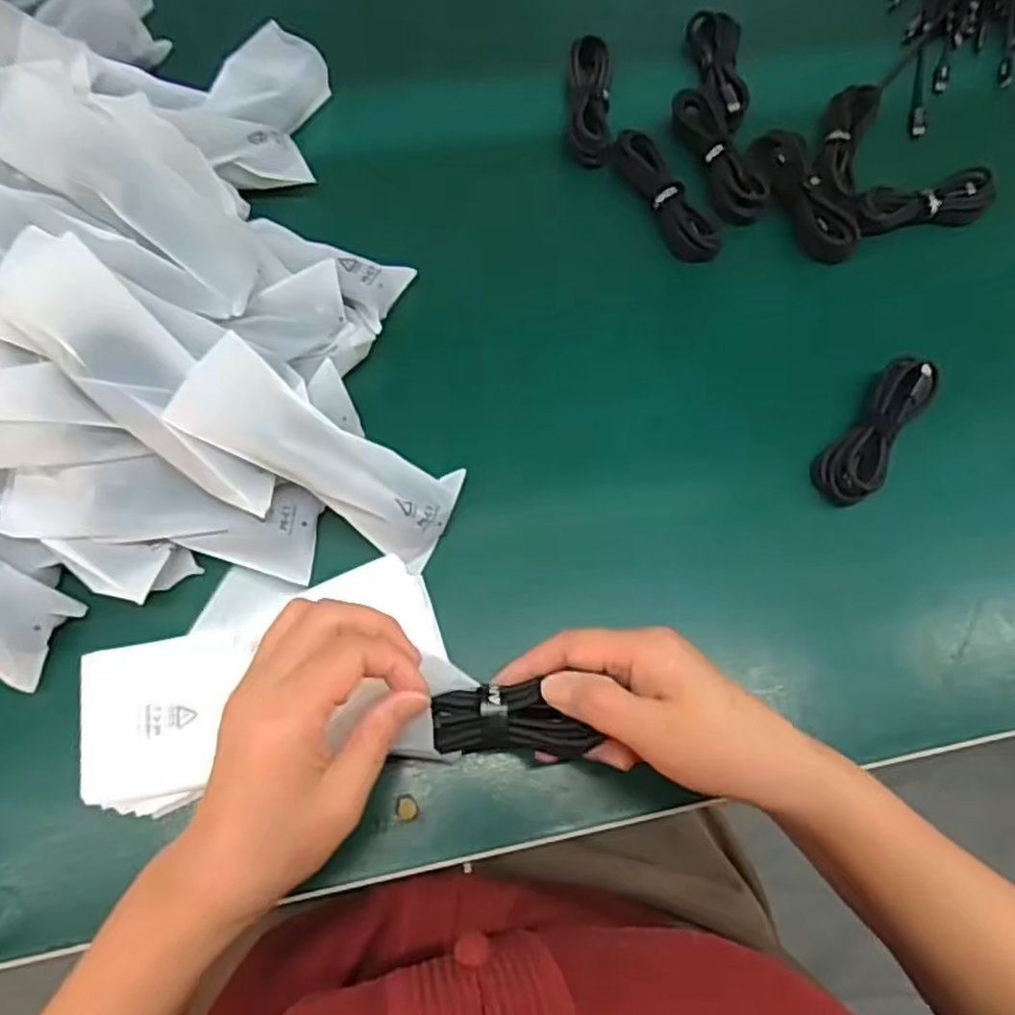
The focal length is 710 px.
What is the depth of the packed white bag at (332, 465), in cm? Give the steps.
Endpoints: (189, 371), (446, 525)
Real size ≈ 16.0 cm
Size in pixels = √((446 − 189)² + (525 − 371)²) = 300 px
Distance from the camera = focal length × real size / size in pixels = 710 × 16.0 / 300 = 37.9 cm
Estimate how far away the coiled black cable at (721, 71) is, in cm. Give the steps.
Endpoints: (715, 11), (730, 132)
Real size ≈ 9.2 cm
Size in pixels = √((730 − 715)² + (132 − 11)²) = 122 px
Distance from the camera = focal length × real size / size in pixels = 710 × 9.2 / 122 = 53.5 cm
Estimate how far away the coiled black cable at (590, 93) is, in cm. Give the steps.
Endpoints: (588, 34), (587, 168)
Real size ≈ 9.8 cm
Size in pixels = √((588 − 587)² + (168 − 34)²) = 134 px
Distance from the camera = focal length × real size / size in pixels = 710 × 9.8 / 134 = 51.9 cm
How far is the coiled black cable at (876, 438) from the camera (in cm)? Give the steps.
Endpoints: (930, 361), (827, 501)
Real size ≈ 10.7 cm
Size in pixels = √((930 − 827)² + (501 − 361)²) = 174 px
Distance from the camera = focal length × real size / size in pixels = 710 × 10.7 / 174 = 43.7 cm
